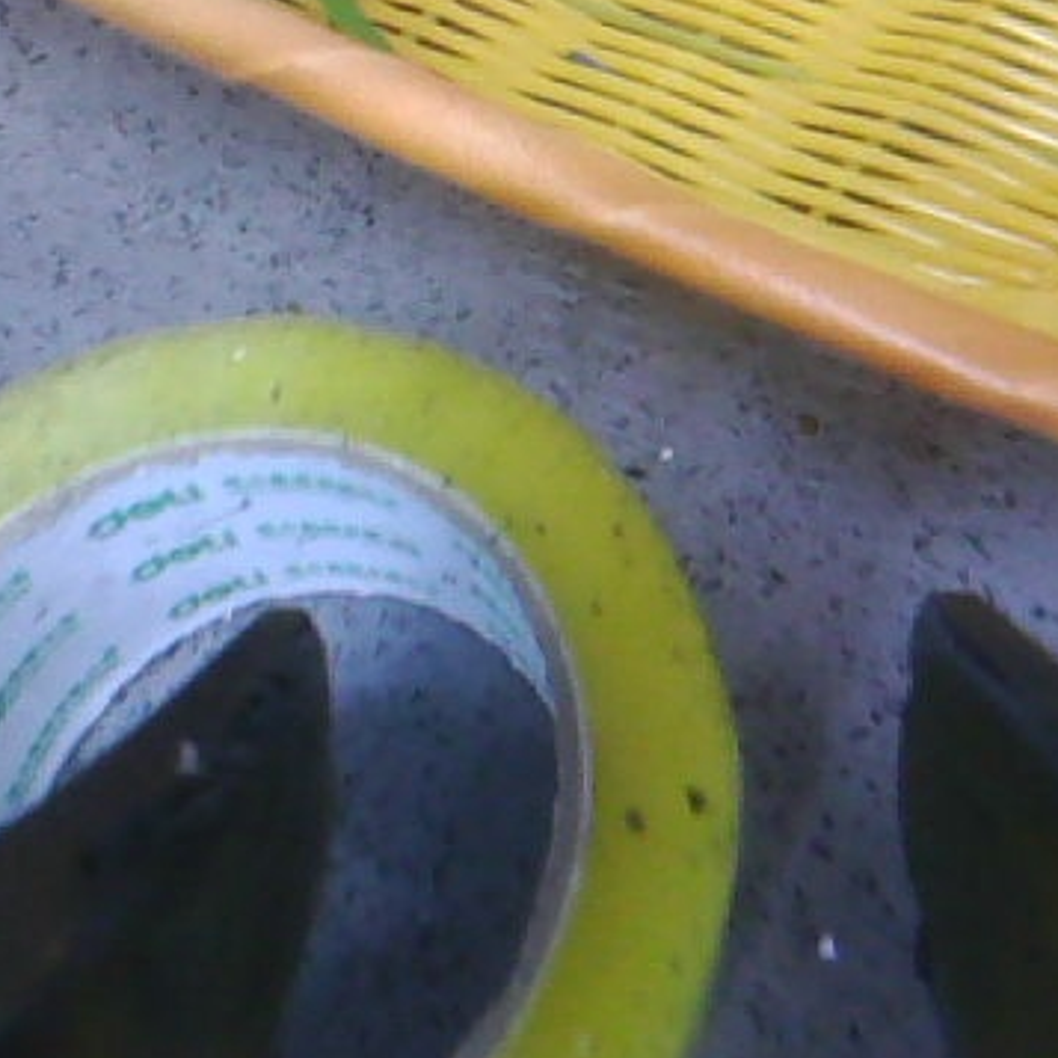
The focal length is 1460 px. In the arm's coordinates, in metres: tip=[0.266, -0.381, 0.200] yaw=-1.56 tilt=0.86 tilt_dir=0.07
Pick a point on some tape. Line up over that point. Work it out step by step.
Tape: at (182, 478)
Spot straight below the gripper: (610, 845)
Offset right in the picture ≈ -0.054 m
Offset up in the picture ≈ 0.045 m
Picture right, in the arm's axes = (cos(yaw), sin(yaw)) = (cos(-1.56), sin(-1.56)) = (0.011, -1.000)
Picture up, in the arm's axes = (-sin(yaw), cos(yaw)) = (1.000, 0.011)
Move = offset right × picture right + offset up × picture up = -0.054 × (0.011, -1.000) + 0.045 × (1.000, 0.011) = (0.044, 0.054) m
Target = tip + move = (0.266, -0.381) + (0.044, 0.054) = (0.310, -0.327) m
Distance to move = √(0.044² + 0.054²) = 0.070 m
Lined up to begin with (within 0.02 m)? 0.070 ≥ 0.02, so no
